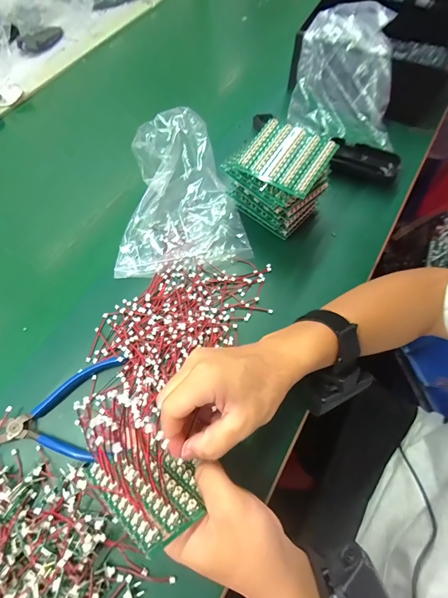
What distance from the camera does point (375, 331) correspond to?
1.111 feet

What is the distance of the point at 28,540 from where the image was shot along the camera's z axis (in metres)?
0.262

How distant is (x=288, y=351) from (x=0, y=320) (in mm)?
942

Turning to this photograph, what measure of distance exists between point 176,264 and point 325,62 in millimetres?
393

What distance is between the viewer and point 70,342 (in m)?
0.979

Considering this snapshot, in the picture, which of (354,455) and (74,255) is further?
(74,255)

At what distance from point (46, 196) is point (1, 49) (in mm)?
315

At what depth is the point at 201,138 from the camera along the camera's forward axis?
16.66 inches

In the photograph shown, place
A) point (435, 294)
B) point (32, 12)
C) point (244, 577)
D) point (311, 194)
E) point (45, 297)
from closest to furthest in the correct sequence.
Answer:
point (244, 577) → point (435, 294) → point (311, 194) → point (32, 12) → point (45, 297)

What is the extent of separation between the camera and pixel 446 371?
0.657 metres

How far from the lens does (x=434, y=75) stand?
0.511m

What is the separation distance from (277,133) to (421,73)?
344 millimetres

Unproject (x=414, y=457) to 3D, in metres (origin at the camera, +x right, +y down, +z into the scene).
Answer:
(0.249, 0.207, 0.395)

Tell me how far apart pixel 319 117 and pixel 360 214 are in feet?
0.587

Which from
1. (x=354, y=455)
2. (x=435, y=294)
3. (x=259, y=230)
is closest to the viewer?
(x=435, y=294)

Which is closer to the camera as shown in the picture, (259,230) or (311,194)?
(311,194)

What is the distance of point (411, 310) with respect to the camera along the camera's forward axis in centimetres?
32.7

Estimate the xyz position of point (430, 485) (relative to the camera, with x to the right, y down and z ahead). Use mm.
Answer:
(255, 230, 373)

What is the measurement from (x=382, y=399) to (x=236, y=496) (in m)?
0.366

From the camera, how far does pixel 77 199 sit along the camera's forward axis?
0.875 meters

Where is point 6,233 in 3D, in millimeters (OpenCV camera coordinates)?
(-599, -181, 831)

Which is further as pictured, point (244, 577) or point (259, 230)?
point (259, 230)

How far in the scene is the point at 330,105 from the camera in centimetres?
47.7
